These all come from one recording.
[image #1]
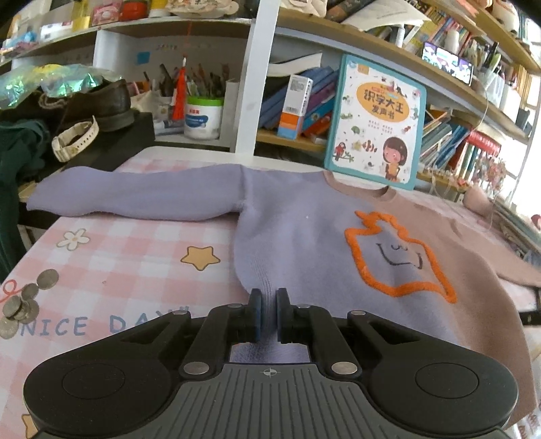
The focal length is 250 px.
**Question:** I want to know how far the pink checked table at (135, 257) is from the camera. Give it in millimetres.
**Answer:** 203

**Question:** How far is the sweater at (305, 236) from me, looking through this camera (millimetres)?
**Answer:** 251

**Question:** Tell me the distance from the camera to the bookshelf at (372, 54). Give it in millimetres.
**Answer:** 486

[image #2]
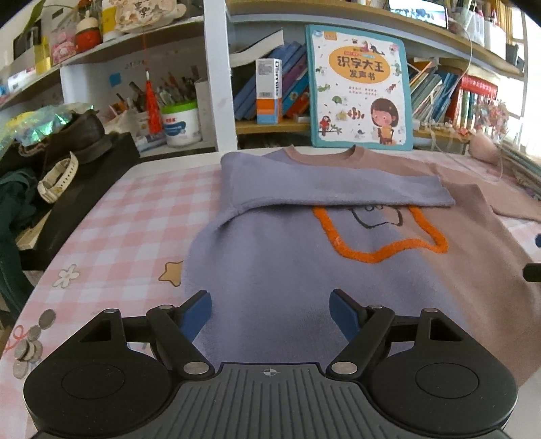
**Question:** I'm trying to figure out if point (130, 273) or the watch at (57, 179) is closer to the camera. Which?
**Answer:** point (130, 273)

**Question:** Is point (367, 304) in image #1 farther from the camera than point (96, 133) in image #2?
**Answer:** no

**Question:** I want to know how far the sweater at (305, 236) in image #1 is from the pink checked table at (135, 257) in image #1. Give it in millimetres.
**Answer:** 164

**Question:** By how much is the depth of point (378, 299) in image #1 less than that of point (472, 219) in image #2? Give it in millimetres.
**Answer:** 56

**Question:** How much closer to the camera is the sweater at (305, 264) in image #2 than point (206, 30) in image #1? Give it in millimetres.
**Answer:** 284

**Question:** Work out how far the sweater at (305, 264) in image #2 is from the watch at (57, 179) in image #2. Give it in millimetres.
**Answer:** 431

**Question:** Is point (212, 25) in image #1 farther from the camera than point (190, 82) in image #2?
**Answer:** no

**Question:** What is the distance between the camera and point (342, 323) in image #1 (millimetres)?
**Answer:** 95

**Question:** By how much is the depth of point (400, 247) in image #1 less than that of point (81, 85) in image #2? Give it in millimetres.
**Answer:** 197

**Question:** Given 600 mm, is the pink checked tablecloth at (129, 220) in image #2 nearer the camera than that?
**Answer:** yes

